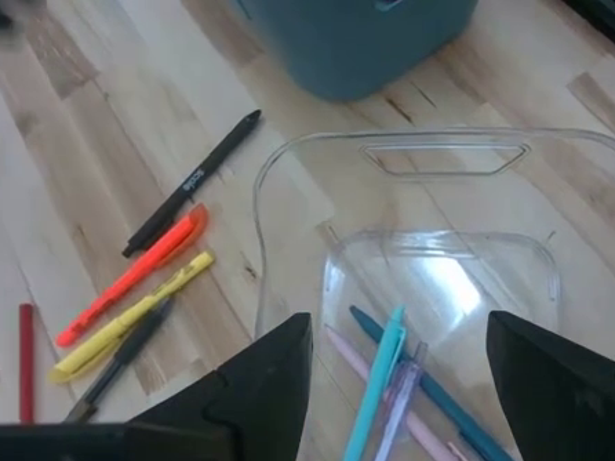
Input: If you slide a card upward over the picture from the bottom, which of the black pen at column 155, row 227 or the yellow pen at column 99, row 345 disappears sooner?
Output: the yellow pen
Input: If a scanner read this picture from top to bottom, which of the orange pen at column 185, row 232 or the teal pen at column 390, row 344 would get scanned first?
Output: the orange pen
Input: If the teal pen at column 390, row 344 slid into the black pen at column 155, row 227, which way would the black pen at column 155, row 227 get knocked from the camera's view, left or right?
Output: left
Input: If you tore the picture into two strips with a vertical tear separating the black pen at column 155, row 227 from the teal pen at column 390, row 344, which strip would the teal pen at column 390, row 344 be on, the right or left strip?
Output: right
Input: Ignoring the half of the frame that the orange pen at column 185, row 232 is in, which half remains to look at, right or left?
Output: right
